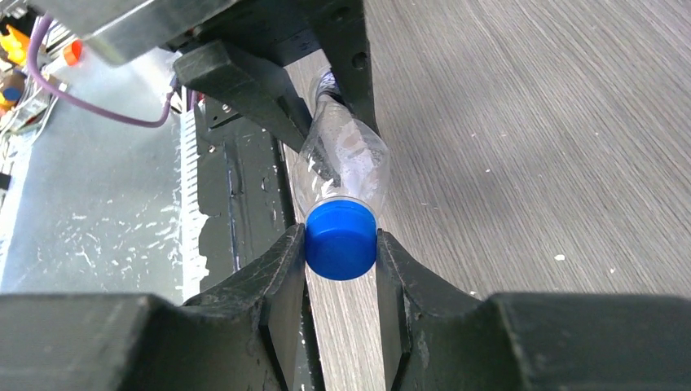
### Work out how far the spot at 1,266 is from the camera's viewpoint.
approximately 0.506 m

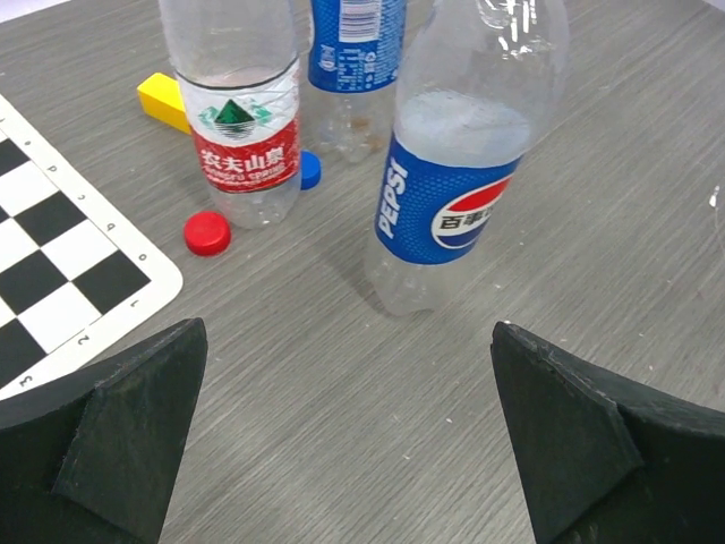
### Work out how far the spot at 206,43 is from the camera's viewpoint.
approximately 0.224 m

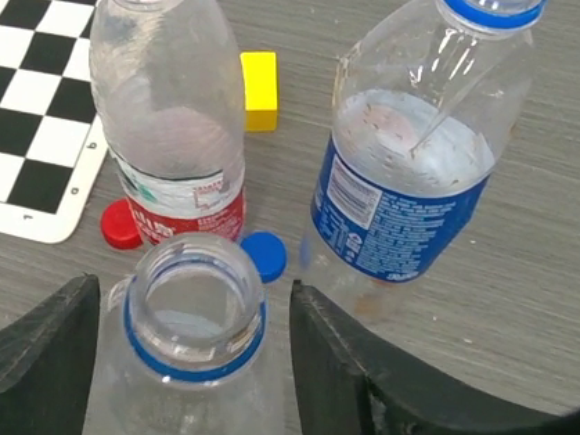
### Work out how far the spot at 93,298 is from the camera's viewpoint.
approximately 0.138 m

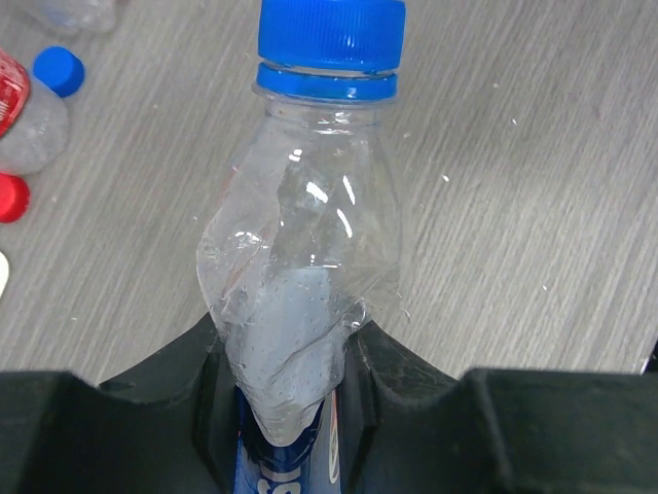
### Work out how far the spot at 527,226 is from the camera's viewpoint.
approximately 0.247 m

